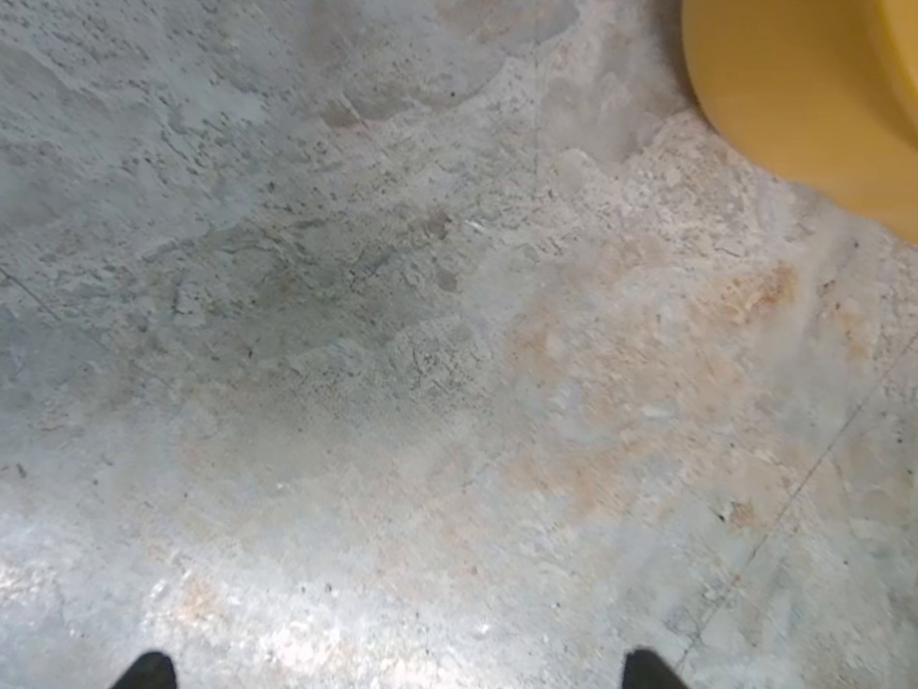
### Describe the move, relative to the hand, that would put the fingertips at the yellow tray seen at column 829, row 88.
0.080 m to the right; 0.069 m up; 0.060 m forward

